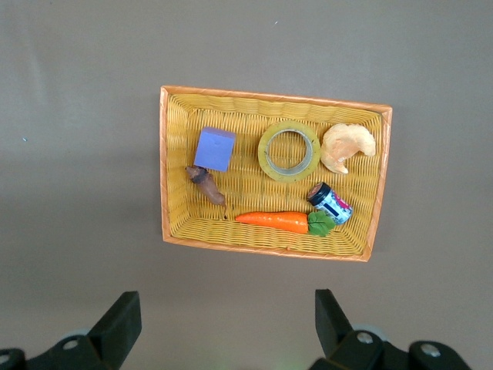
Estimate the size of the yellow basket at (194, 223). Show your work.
Physical size: about 37.4 cm
Edge pixels: (161, 165), (384, 184)
Size in the image = sqrt((384 - 161)^2 + (184 - 165)^2) = 224 px
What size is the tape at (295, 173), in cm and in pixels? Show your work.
Physical size: about 10.3 cm
Edge pixels: (258, 151), (320, 151)
Size in the image = 320 - 258 = 62 px
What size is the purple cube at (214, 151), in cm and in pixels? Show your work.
Physical size: about 6.8 cm
Edge pixels: (210, 168), (219, 130)
Size in the image = sqrt((219 - 210)^2 + (168 - 130)^2) = 39 px
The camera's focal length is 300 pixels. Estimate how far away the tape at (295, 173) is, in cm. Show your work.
Distance = focal length * physical size / size in the image = 300 * 10.3 / 62 = 49.8 cm
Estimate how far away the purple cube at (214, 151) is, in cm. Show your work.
Distance = focal length * physical size / size in the image = 300 * 6.8 / 39 = 52.3 cm
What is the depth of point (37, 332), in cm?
66.3
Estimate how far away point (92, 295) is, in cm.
63.4
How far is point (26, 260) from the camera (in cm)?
62.4
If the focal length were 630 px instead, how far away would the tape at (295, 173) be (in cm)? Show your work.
Distance = focal length * physical size / size in the image = 630 * 10.3 / 62 = 104.7 cm
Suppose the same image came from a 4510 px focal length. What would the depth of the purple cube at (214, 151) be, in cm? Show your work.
Distance = focal length * physical size / size in the image = 4510 * 6.8 / 39 = 786.4 cm
